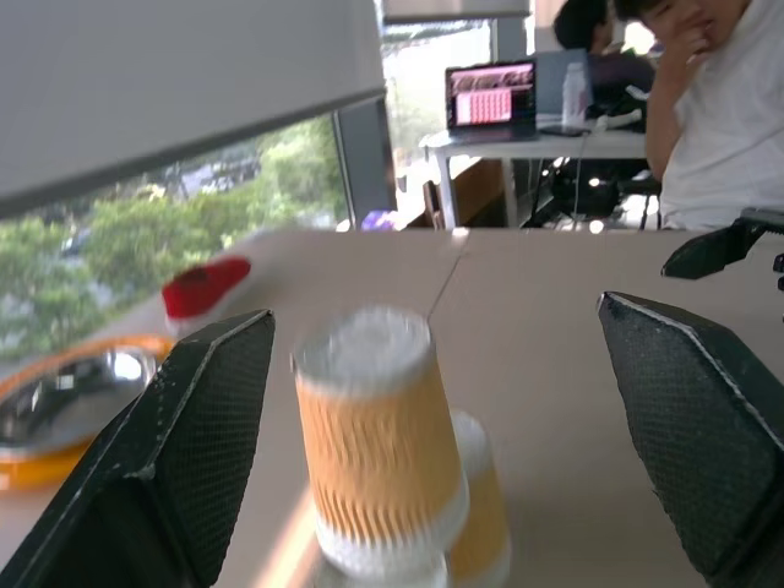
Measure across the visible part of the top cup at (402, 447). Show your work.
True size ≈ 5.9 cm
Opposite edges: (306, 461), (455, 440)
Apparent size = √((455 - 306)² + (461 - 440)²) = 150 px
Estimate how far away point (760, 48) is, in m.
0.862
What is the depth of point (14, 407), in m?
0.409
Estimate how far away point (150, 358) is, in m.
0.472
